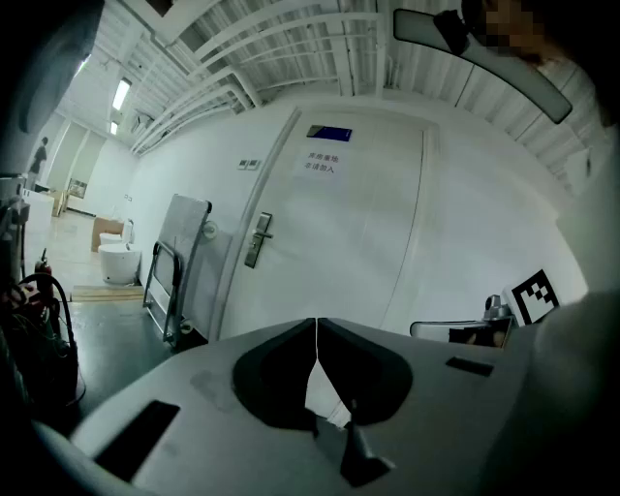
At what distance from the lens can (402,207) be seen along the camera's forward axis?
2.172 feet

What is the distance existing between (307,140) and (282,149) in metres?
0.18

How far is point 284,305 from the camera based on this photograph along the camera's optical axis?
2.405ft

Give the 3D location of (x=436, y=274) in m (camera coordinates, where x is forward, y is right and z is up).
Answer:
(0.581, 0.601, -0.136)

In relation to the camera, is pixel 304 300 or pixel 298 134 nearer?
pixel 304 300

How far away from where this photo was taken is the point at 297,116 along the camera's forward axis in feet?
2.92

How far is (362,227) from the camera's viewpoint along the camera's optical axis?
69.5 centimetres

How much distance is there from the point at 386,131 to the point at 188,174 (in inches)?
73.62

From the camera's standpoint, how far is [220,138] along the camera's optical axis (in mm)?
1149

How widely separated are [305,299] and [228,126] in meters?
1.81

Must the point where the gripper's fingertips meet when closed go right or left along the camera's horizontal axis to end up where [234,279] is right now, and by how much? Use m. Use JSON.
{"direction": "left", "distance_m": 0.482}

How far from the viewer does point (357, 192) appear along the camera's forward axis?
2.362ft

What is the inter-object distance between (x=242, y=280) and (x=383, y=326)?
799mm

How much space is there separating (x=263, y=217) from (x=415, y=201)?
835mm

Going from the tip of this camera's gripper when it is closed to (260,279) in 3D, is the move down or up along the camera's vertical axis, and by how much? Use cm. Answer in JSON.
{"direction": "down", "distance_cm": 13.1}

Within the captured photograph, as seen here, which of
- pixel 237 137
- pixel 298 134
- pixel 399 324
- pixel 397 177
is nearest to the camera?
pixel 399 324

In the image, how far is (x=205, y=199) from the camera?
1.04 metres

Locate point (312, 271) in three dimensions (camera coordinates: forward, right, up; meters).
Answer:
(0.723, 0.000, -0.125)

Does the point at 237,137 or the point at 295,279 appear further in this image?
the point at 237,137

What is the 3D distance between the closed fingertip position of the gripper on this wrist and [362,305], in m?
0.63

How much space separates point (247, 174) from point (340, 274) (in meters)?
0.93

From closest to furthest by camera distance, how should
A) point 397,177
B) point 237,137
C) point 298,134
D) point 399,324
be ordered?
1. point 399,324
2. point 397,177
3. point 298,134
4. point 237,137

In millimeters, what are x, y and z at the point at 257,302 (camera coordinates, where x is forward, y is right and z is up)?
(772, -313, -318)

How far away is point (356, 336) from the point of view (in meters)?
0.08

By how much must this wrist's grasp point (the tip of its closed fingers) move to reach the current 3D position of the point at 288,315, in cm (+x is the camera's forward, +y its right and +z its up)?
(61.2, -13.5, -30.7)

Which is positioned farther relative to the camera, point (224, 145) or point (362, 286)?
point (224, 145)

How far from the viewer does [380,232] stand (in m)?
0.67
